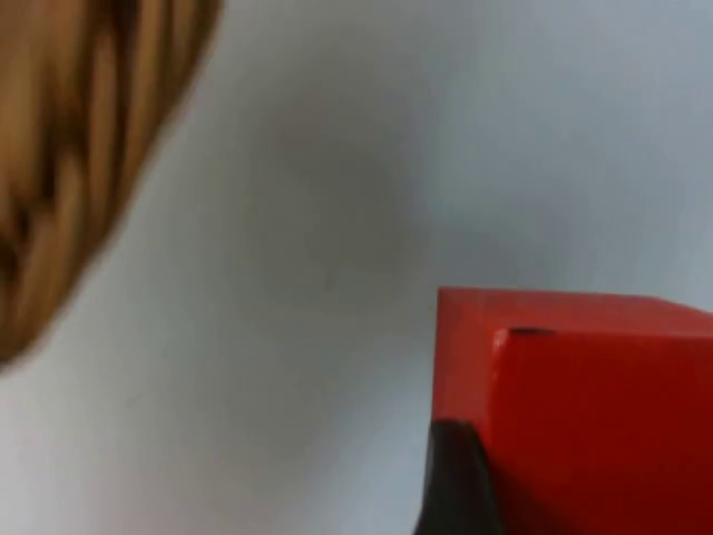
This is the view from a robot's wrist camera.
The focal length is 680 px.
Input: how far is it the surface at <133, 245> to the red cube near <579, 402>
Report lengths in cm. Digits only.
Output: 14.8
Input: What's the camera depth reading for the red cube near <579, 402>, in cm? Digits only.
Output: 10.7
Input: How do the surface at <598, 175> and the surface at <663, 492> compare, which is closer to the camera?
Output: surface at <663, 492>
